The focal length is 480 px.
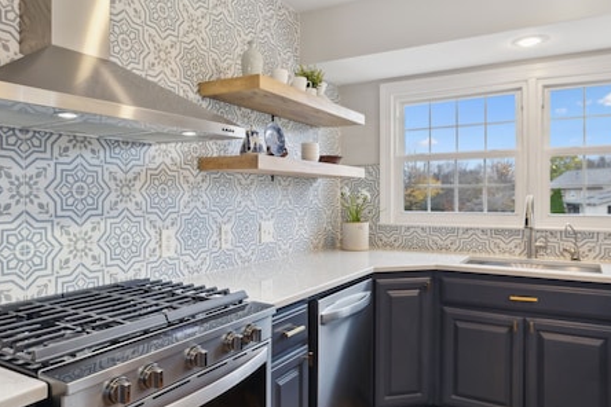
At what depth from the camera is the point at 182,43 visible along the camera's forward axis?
2.23 m

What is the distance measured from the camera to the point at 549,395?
7.99ft

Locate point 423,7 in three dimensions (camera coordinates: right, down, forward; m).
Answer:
(0.68, -1.14, 2.82)

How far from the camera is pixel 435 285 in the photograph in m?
2.71

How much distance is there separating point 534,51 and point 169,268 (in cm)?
248

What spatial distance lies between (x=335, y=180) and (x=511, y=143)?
1221mm

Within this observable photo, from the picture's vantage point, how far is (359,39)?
118 inches

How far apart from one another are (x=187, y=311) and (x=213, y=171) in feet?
3.15

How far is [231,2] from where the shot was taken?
2.57 m

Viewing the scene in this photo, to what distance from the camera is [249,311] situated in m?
1.62

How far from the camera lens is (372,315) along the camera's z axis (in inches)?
102

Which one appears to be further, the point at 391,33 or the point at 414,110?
the point at 414,110

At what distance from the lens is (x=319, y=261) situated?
9.14 ft

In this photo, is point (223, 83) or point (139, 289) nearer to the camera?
point (139, 289)

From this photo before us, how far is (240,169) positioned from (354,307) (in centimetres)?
86

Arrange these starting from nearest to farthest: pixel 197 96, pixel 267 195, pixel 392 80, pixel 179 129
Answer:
pixel 179 129 < pixel 197 96 < pixel 267 195 < pixel 392 80

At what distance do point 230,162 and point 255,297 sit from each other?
0.69 m

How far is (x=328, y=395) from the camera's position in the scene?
7.06ft

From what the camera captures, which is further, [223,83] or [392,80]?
[392,80]

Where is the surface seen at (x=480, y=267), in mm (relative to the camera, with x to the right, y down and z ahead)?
(942, 345, 2608)

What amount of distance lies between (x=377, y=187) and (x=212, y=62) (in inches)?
65.2

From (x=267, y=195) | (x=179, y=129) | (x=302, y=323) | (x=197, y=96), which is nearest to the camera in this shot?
(x=179, y=129)

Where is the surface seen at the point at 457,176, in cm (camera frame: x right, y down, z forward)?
(108, -19, 345)
